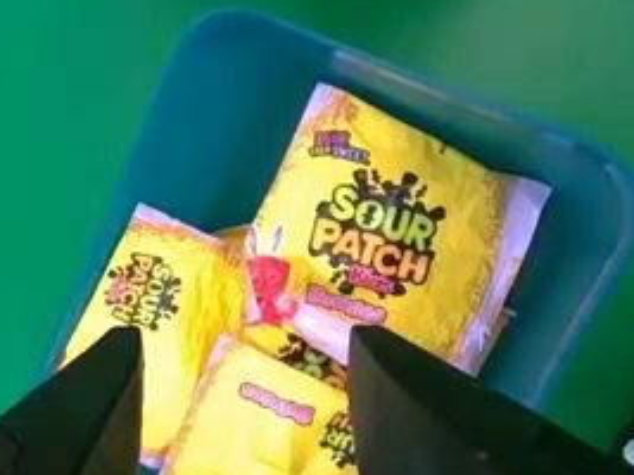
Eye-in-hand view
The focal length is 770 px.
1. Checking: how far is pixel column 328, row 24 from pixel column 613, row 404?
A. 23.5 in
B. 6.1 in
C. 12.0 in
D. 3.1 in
B. 6.1 in
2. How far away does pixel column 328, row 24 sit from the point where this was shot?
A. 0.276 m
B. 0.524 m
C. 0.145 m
A. 0.276 m
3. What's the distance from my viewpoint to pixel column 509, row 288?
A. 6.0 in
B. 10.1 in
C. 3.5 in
B. 10.1 in
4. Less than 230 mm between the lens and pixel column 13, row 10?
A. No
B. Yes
A. No
